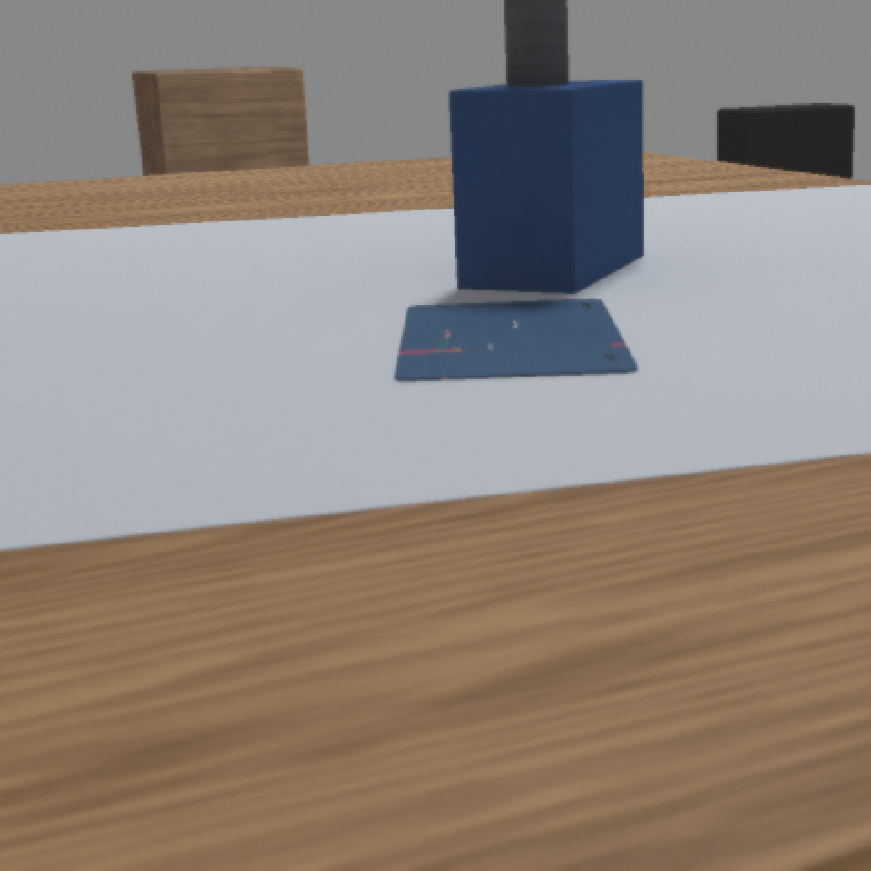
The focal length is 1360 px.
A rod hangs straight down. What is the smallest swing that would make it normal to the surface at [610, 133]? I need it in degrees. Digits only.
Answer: 90
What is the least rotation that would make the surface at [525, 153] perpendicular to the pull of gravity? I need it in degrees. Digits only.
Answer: 90
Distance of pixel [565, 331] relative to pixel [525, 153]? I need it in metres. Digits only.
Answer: 0.07
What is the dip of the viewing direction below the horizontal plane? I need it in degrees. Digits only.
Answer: 16
